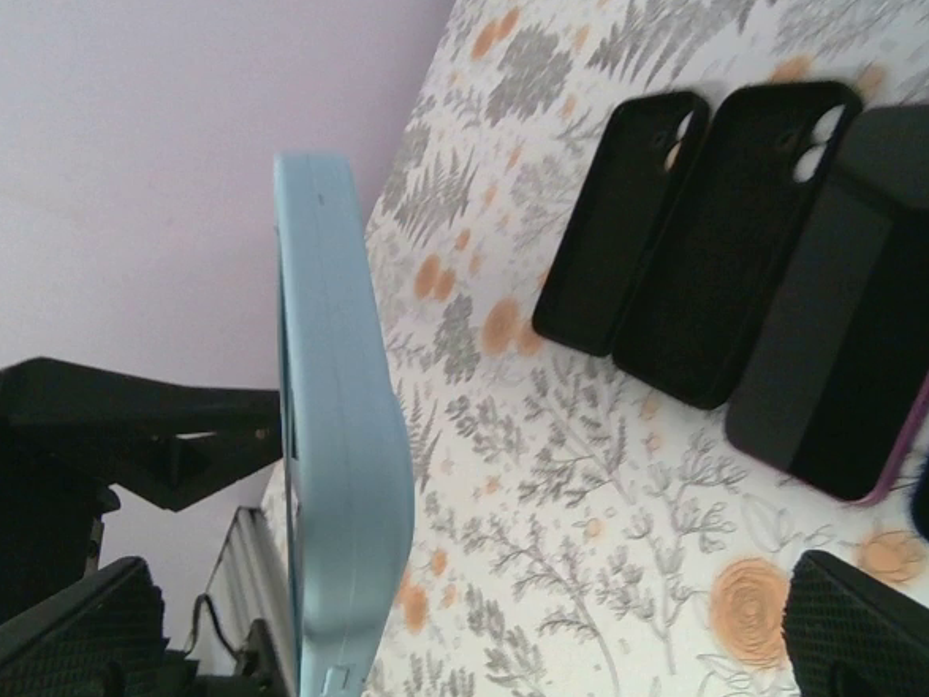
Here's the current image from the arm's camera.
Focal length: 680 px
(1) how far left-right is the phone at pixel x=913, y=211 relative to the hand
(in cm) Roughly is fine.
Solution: right: 15 cm
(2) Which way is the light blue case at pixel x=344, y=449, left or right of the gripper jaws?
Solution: left
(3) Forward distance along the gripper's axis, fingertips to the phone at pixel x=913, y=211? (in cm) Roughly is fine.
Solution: 17 cm
